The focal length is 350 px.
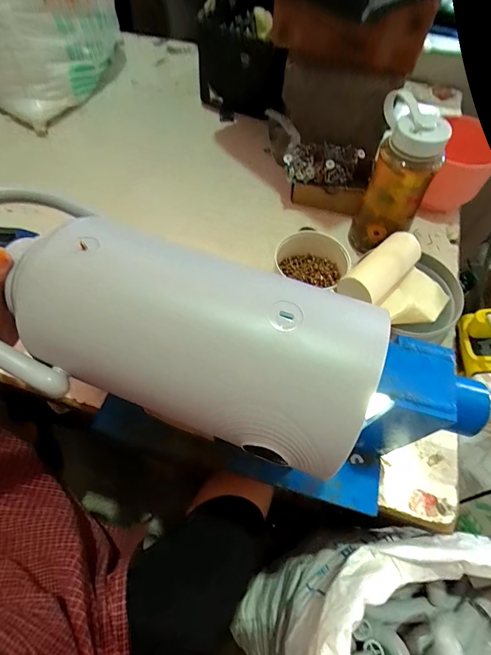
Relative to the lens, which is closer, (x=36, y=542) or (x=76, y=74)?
(x=36, y=542)

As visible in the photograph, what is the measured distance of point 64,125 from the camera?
852 millimetres

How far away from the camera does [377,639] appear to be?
470 millimetres

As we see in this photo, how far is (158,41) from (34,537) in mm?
1340

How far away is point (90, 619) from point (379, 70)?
0.888 metres

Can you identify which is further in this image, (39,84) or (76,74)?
(76,74)

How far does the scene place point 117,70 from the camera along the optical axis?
43.20 inches

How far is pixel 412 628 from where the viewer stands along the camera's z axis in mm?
520

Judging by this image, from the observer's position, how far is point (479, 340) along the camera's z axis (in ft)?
1.577

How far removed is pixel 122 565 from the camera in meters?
0.513

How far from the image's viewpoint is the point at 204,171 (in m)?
0.964

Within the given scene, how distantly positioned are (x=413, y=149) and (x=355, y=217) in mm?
160

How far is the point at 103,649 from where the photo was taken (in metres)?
0.398

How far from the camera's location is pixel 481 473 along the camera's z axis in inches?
22.18

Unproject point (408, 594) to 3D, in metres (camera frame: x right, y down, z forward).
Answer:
(0.256, 0.418, 0.545)

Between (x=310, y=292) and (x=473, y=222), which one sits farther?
(x=473, y=222)

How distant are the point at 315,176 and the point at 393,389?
1.534ft

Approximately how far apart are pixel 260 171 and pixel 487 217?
954mm

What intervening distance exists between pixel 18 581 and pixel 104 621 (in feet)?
0.401

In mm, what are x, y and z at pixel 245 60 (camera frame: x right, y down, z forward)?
(-1, -596, 777)

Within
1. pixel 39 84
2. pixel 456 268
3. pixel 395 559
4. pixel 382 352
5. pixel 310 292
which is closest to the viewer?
pixel 382 352

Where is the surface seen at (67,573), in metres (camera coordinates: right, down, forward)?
(-0.230, 0.317, 0.447)

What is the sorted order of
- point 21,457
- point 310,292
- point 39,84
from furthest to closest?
point 39,84 → point 21,457 → point 310,292
